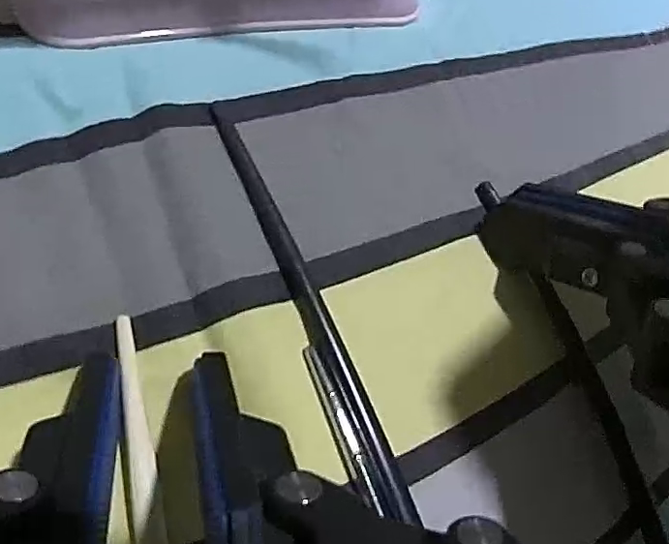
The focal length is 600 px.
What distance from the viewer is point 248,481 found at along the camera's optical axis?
86 millimetres

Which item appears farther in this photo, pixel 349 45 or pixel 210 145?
pixel 349 45

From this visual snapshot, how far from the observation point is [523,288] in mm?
169

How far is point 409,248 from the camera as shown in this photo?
15.9 centimetres

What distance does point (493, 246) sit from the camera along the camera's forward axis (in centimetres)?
16.8

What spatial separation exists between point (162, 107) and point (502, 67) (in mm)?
131

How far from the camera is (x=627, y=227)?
0.144 meters

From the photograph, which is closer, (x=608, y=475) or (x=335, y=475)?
(x=335, y=475)

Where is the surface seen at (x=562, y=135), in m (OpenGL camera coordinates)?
(0.087, 0.047, -0.206)

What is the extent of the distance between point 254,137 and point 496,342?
8.5 centimetres

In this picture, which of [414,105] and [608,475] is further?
[414,105]

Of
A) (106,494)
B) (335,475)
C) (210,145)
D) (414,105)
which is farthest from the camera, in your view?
(414,105)

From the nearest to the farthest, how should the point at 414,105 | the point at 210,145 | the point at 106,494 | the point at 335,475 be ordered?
the point at 106,494 → the point at 335,475 → the point at 210,145 → the point at 414,105

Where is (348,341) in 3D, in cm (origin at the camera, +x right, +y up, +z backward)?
(0.4, -1.6, -14.1)

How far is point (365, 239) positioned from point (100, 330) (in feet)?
0.231

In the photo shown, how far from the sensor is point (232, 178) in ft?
0.485

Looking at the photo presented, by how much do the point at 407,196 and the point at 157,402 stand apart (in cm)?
8.8

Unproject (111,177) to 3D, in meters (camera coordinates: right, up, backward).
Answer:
(-0.053, 0.023, -0.136)

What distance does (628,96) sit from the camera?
0.237m

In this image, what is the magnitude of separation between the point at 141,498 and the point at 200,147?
88mm

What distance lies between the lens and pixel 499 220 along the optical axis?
165mm

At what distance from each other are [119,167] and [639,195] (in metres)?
0.188

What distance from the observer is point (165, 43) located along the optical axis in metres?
0.160
